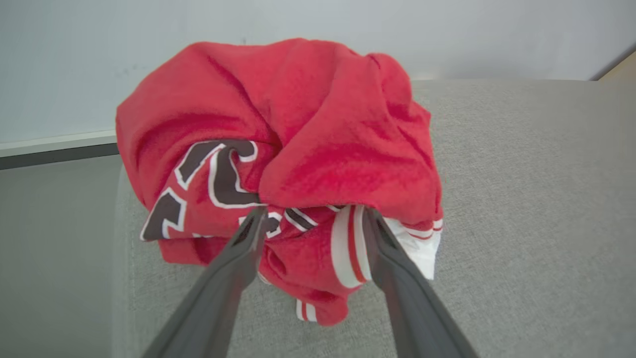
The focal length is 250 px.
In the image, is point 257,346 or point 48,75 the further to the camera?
point 48,75

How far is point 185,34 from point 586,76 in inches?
40.02

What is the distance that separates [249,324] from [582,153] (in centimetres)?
35.7

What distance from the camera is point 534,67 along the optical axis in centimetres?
57.2

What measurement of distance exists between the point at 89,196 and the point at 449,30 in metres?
0.775

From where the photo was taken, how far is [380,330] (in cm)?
14.1

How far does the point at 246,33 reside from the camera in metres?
0.376

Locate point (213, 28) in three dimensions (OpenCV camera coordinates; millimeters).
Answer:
(-156, -255, 358)

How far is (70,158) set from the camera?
1.618 feet

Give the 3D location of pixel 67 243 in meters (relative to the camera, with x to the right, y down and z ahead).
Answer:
(-0.467, 0.084, 0.434)

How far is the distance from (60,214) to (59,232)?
1.61 inches

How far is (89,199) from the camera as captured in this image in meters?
0.477

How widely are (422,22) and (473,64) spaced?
19.8cm

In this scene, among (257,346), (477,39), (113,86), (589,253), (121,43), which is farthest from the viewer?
(477,39)

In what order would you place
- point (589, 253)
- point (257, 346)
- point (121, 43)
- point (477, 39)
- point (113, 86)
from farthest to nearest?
1. point (477, 39)
2. point (113, 86)
3. point (121, 43)
4. point (589, 253)
5. point (257, 346)

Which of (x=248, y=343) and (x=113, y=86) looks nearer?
(x=248, y=343)

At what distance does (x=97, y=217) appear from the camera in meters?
0.466

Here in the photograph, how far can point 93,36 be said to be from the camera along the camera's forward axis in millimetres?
323

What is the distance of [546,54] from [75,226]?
1081 mm

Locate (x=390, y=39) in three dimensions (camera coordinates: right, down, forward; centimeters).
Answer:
(13.2, -29.0, 43.6)

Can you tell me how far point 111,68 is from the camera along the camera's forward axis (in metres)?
0.369

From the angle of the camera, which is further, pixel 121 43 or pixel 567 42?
pixel 567 42

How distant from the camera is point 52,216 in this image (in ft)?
1.471
